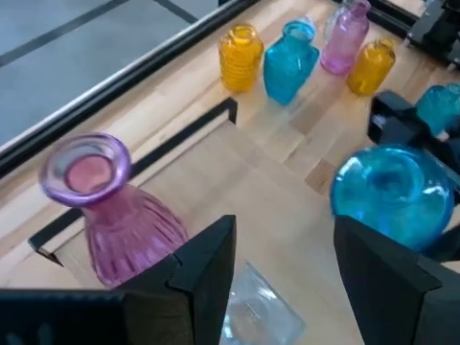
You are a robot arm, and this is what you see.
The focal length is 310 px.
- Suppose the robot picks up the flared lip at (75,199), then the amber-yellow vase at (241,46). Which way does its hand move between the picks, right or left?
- right
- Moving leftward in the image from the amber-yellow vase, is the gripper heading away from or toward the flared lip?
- toward
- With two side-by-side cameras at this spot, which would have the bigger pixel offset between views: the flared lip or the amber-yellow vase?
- the flared lip
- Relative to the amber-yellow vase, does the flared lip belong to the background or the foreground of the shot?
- the foreground
